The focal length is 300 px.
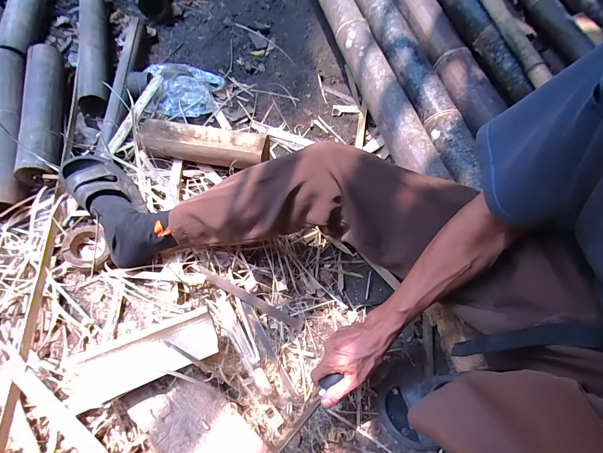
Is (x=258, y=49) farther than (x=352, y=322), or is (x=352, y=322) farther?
(x=258, y=49)

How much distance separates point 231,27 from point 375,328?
0.950 m

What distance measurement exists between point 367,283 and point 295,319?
0.573 ft

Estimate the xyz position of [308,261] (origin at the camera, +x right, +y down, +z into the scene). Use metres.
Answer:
(0.015, 0.075, 0.657)

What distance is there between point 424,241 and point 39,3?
120.3 cm

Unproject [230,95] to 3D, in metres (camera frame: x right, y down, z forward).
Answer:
(-0.197, -0.364, 0.835)

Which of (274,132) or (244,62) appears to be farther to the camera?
(244,62)

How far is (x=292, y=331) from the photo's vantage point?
0.598 meters

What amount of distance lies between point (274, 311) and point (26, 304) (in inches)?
18.48

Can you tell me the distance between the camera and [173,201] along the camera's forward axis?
62.7cm

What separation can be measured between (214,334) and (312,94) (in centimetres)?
67.5

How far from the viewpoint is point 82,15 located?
84.7 centimetres

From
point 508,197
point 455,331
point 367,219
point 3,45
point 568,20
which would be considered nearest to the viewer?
point 508,197

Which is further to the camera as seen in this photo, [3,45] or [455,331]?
[3,45]

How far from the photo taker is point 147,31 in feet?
2.940

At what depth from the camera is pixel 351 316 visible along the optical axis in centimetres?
62.5

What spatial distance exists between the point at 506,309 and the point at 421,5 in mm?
782

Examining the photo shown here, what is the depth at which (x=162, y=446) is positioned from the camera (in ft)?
1.536

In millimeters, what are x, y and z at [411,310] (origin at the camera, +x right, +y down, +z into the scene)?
(155, 119, 423)

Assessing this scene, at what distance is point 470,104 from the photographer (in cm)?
68.8

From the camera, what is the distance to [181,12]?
0.952m

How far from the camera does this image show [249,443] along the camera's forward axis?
18.98 inches

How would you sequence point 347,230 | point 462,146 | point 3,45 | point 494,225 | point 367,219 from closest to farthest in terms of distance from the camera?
point 494,225 → point 367,219 → point 347,230 → point 462,146 → point 3,45
